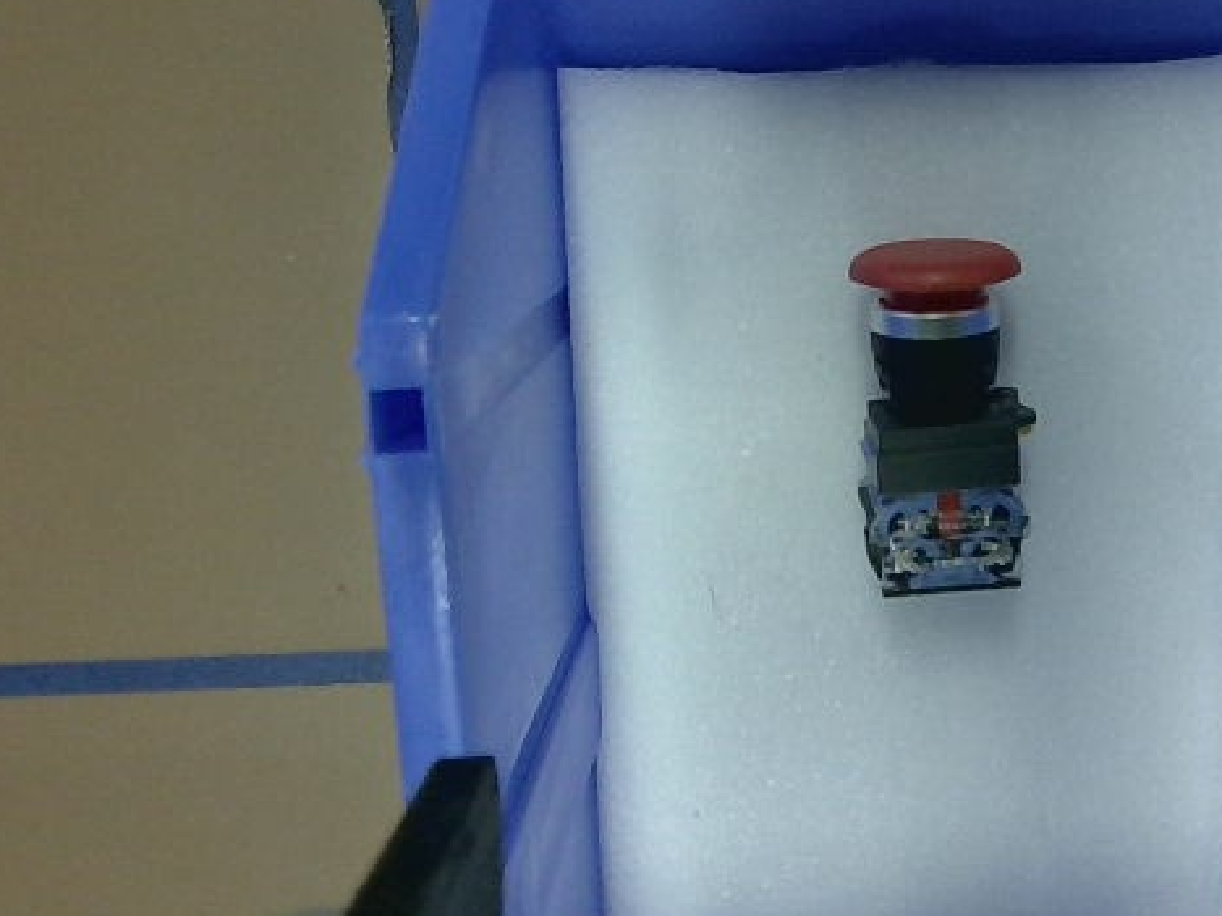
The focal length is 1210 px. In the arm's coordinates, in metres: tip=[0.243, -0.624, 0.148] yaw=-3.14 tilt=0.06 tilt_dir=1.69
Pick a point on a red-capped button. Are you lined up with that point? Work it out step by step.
Red-capped button: pixel (927, 276)
Going straight down, the gripper lands at: (834, 492)
Gap right in the picture ~ 0.020 m
Gap up in the picture ~ 0.054 m
Picture right, in the arm's axes = (cos(yaw), sin(yaw)) = (cos(-3.14), sin(-3.14)) = (-1.000, -0.002)
Picture up, in the arm's axes = (-sin(yaw), cos(yaw)) = (0.002, -1.000)
Move = gap right * picture right + gap up * picture up = 0.020 * (-1.000, -0.002) + 0.054 * (0.002, -1.000) = (-0.020, -0.054) m
Goal = tip + move = (0.243, -0.624) + (-0.020, -0.054) = (0.223, -0.678) m
Length of the move = sqrt((-0.020)**2 + (-0.054)**2) = 0.058 m
Lined up (within 0.02 m)? 0.058 >= 0.02, so no
